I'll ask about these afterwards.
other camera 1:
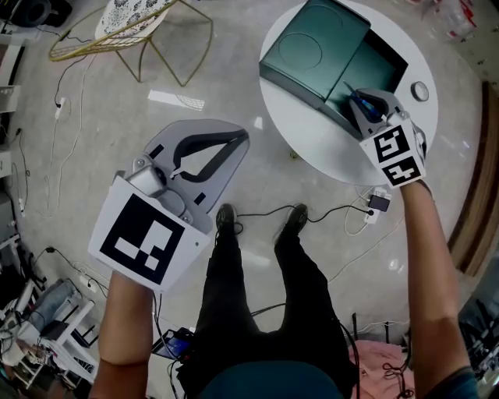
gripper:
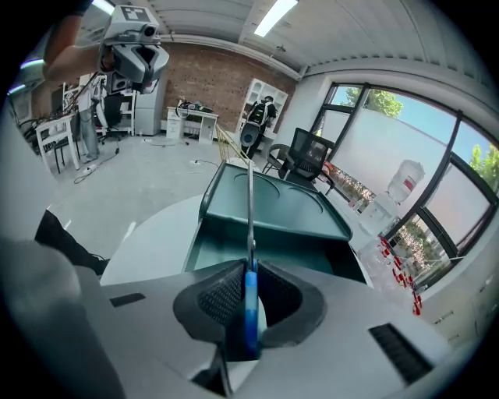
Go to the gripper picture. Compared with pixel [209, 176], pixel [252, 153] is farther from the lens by 1.0 metres.
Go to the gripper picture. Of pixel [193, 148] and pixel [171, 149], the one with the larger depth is pixel [193, 148].
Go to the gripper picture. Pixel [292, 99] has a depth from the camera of 3.2 metres.
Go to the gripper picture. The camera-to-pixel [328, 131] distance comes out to 2.4 metres.
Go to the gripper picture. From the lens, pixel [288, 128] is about 3.3 metres away.
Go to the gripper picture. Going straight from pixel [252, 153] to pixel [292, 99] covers 2.7 metres.
